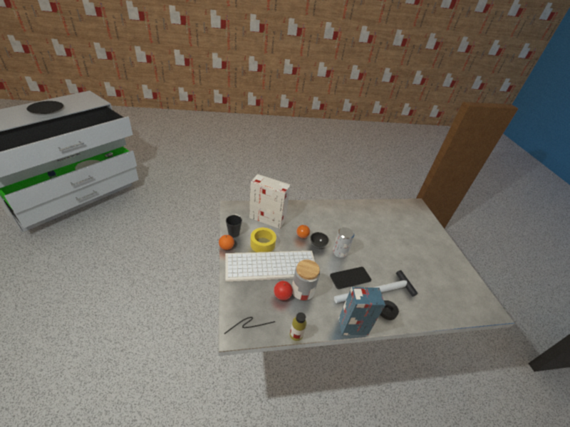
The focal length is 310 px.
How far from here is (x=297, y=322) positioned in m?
0.97

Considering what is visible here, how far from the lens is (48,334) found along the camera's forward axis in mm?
1575

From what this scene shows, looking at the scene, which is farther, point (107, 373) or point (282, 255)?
point (107, 373)

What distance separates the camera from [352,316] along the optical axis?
38.65 inches

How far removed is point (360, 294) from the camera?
3.172ft

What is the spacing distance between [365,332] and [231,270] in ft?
1.72

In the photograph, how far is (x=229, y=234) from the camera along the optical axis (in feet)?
4.38

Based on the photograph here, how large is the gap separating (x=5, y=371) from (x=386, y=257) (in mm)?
1796

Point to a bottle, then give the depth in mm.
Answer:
(298, 327), 974 mm

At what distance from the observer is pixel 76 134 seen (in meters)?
1.80

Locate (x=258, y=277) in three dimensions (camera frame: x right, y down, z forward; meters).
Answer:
(-0.098, 0.241, 1.185)

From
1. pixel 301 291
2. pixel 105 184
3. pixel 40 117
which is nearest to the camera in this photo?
pixel 301 291

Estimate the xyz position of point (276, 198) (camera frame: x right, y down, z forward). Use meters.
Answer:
(-0.037, -0.064, 1.314)

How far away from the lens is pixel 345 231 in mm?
1268

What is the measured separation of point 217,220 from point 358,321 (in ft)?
5.04

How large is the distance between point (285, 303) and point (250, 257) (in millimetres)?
235

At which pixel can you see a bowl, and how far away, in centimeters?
(319,240), 138.1 centimeters

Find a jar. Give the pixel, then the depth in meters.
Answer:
[306,280], 1.067 meters

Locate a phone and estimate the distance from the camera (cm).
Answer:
[350,277], 123.7 cm

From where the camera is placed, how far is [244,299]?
112.3 cm

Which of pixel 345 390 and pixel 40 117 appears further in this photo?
pixel 40 117
